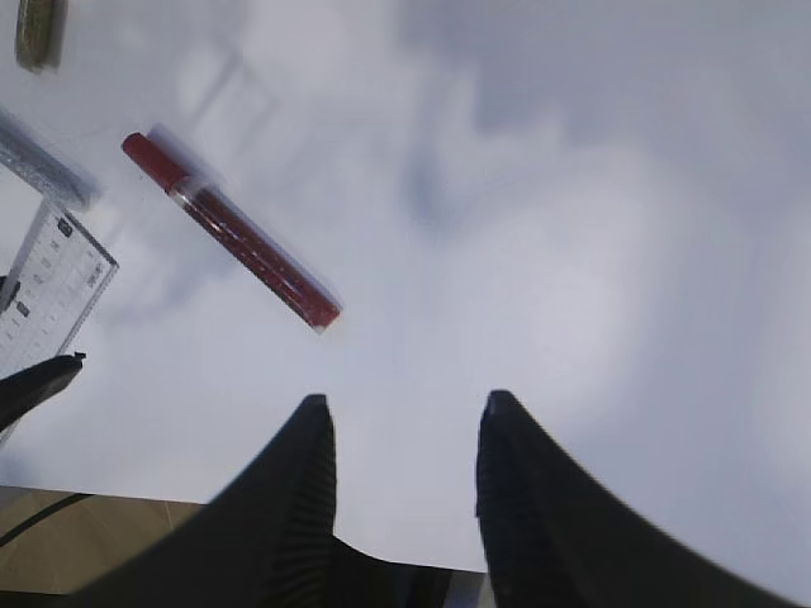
<question>For alignment with the red pen, would you move the gripper left or right?</question>
<answer>Left.</answer>
<question>Still short of the red pen after the jaws advance 8 cm straight ahead? True or false?</question>
<answer>True.</answer>
